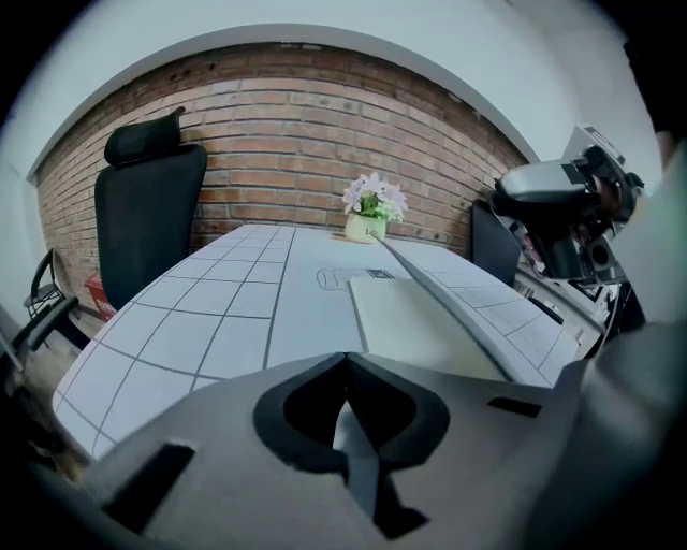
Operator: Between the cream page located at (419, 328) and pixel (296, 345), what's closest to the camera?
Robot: pixel (296, 345)
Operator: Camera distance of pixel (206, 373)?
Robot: 8.4 cm
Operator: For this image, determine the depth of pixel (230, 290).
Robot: 17.4 cm
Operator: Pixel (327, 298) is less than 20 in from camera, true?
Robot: yep
